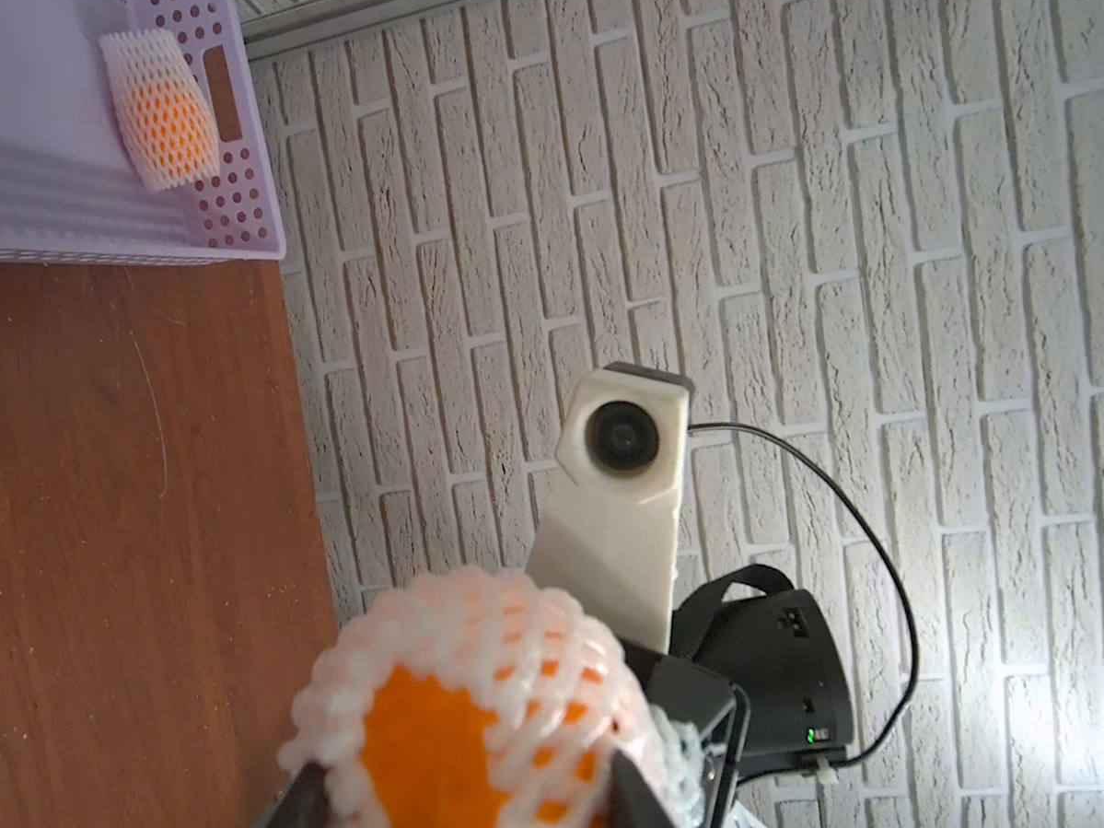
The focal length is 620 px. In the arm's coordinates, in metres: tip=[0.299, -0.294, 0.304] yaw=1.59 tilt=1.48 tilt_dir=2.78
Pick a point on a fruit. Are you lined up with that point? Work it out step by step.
Fruit: pixel (424, 811)
Where the gripper would land if lowered vertically: left of the picture
Offset right in the picture ≈ -0.017 m, after correcting for the viewing angle (in raw pixels, the point is right of the landing spot)
Offset up in the picture ≈ -0.008 m
Picture right, in the arm's axes = (cos(yaw), sin(yaw)) = (cos(1.59), sin(1.59)) = (-0.019, 1.000)
Picture up, in the arm's axes = (-sin(yaw), cos(yaw)) = (-1.000, -0.019)
Move = offset right × picture right + offset up × picture up = -0.017 × (-0.019, 1.000) + (-0.008) × (-1.000, -0.019) = (0.008, -0.017) m
New position = tip + move = (0.299, -0.294) + (0.008, -0.017) = (0.307, -0.311) m
Distance to move = √(0.008² + (-0.017)²) = 0.019 m
Lined up (within 0.02 m)? 0.019 < 0.02, so yes
